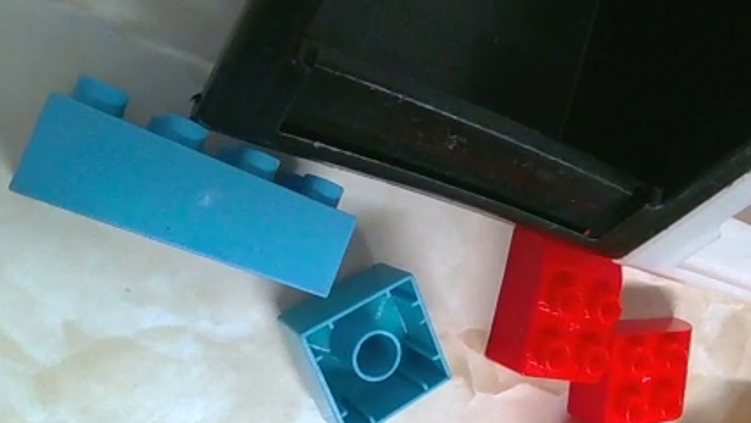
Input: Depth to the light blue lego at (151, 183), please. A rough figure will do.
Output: 5 in
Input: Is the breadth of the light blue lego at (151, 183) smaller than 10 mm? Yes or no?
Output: no
